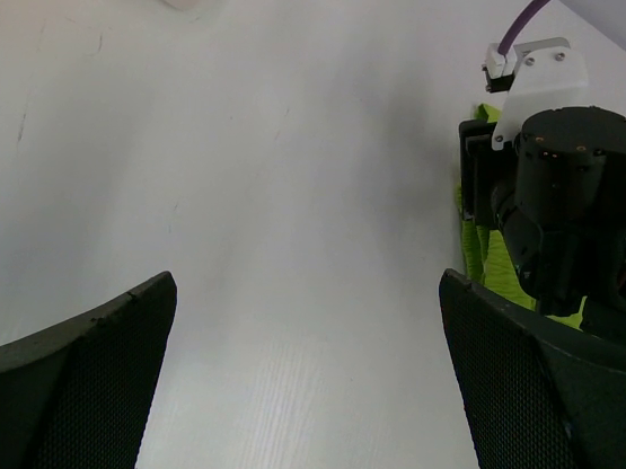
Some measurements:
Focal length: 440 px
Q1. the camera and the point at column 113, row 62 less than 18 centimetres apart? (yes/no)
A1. No.

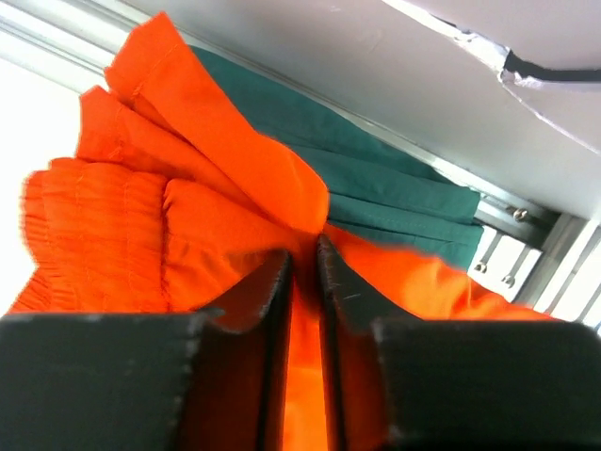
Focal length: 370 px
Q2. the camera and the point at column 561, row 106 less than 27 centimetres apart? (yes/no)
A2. Yes.

